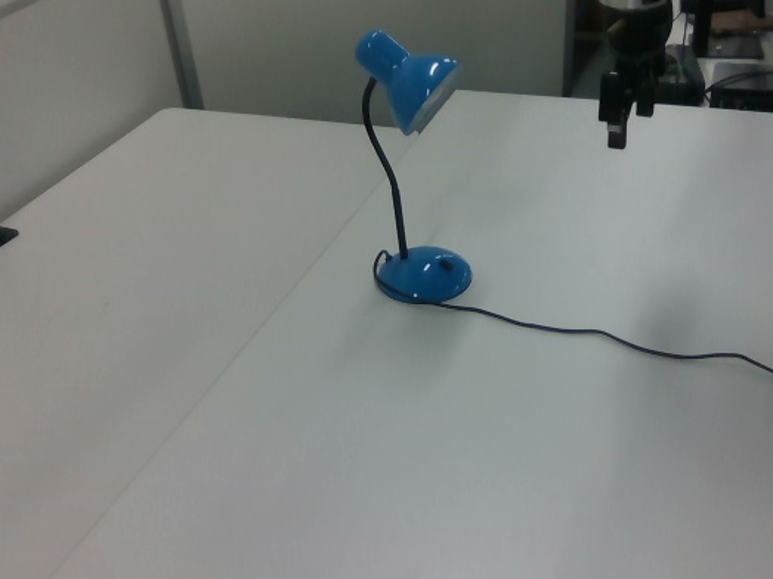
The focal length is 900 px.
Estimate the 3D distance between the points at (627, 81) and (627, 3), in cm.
9.4
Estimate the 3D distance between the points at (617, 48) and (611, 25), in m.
0.026
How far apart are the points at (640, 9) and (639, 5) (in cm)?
1.6
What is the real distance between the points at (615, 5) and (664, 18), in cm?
6.2
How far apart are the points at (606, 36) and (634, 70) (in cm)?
5.2
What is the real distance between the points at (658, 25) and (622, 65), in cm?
5.7
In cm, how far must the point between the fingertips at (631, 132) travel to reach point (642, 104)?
4.7
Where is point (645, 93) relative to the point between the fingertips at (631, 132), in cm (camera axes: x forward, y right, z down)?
0.7, 1.9, -5.1
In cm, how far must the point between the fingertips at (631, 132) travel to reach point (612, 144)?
5.7
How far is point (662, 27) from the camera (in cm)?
103.0
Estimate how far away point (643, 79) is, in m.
1.069
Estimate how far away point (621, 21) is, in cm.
102.7
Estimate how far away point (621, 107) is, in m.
1.053
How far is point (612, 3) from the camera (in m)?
1.012
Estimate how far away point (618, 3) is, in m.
1.006
